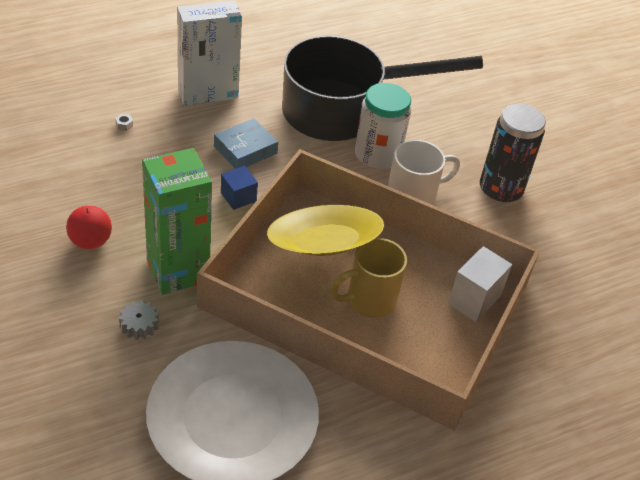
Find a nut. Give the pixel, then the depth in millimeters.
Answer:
[124, 119], 1670 millimeters

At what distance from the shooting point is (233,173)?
5.102ft

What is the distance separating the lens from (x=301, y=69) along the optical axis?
1.76m

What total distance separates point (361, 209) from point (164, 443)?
460 millimetres

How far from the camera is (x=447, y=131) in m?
1.74

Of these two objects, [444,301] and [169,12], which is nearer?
[444,301]

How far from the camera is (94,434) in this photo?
4.165 ft

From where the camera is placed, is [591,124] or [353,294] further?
[591,124]

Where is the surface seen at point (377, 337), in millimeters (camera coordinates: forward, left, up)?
(1414, -81, -138)

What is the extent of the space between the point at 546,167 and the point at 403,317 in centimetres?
43.7

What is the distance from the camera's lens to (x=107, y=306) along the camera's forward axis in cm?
140.9

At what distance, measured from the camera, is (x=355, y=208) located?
1495mm

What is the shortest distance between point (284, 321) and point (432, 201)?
0.38 metres

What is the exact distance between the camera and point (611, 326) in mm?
1473

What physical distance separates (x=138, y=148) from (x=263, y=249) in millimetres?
297

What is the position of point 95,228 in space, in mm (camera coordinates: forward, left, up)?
(1438, 324, 17)

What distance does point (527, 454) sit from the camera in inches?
51.60

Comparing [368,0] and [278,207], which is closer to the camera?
[278,207]
